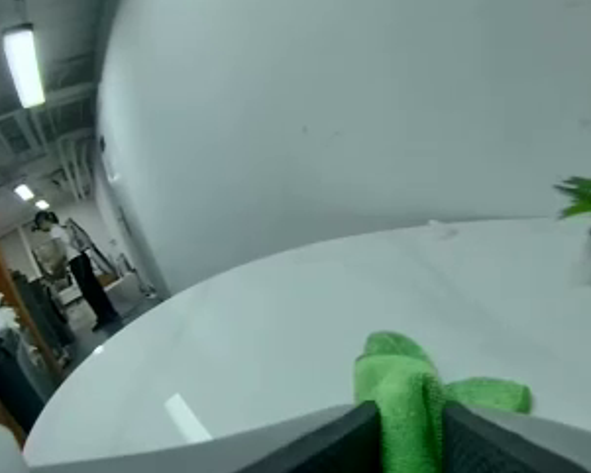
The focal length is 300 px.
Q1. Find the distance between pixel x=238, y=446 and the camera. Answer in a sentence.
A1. From where the picture was taken, pixel x=238, y=446 is about 7 cm away.

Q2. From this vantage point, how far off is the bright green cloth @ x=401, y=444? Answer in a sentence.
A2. In this image, the depth of the bright green cloth @ x=401, y=444 is roughly 9 cm.

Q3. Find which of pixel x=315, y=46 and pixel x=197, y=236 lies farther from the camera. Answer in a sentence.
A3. Comparing pixel x=315, y=46 with pixel x=197, y=236, the object at greater depth is pixel x=197, y=236.

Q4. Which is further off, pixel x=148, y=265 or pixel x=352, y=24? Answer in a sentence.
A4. For pixel x=148, y=265 versus pixel x=352, y=24, the deeper object is pixel x=148, y=265.

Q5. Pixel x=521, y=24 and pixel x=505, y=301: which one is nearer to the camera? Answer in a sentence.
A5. In the depth comparison of pixel x=521, y=24 and pixel x=505, y=301, the closer one is pixel x=505, y=301.

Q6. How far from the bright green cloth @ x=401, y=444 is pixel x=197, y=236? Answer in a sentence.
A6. The segment joining pixel x=197, y=236 and the bright green cloth @ x=401, y=444 has a length of 151 cm.

